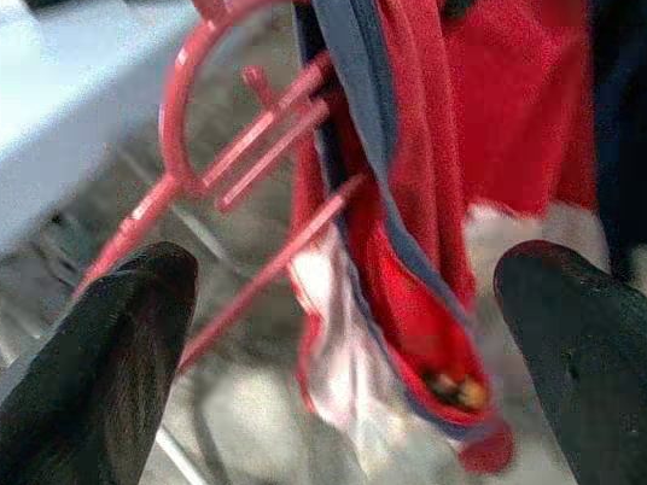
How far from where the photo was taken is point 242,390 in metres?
0.956

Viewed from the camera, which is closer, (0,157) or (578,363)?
(578,363)

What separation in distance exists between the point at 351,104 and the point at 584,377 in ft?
0.385

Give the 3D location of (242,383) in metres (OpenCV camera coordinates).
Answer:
(-0.163, 0.280, 0.969)

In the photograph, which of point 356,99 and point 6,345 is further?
point 6,345

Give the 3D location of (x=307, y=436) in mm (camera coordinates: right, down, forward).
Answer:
(-30, 349, 881)

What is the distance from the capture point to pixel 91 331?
63 millimetres

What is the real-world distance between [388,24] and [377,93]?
22mm

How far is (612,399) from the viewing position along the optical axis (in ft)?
0.219

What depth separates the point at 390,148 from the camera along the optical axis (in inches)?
6.74

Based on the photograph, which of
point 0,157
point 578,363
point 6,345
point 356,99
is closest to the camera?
point 578,363

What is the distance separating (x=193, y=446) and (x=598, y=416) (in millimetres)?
930

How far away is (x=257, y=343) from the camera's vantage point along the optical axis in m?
1.030

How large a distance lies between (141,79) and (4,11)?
214 mm

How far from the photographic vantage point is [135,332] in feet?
0.220

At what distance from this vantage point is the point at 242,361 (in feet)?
3.290

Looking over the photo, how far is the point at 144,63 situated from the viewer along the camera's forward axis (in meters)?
0.313
